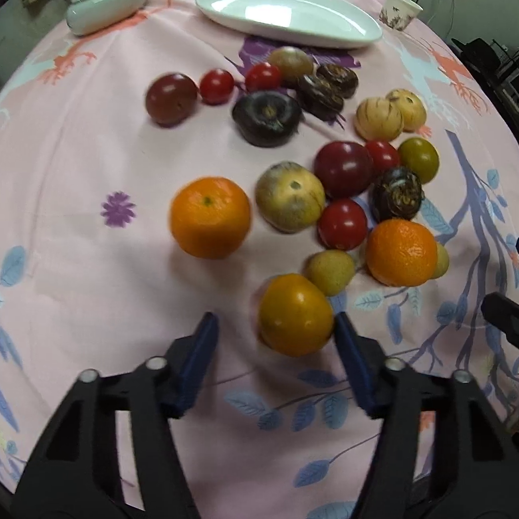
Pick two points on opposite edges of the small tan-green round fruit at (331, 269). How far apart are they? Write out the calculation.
Actual size ≈ 2.6 cm
Edges: (314, 253), (347, 284)
Size in pixels = √((347 - 314)² + (284 - 253)²) = 45 px
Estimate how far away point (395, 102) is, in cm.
17.6
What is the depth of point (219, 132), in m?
0.161
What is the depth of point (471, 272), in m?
0.173
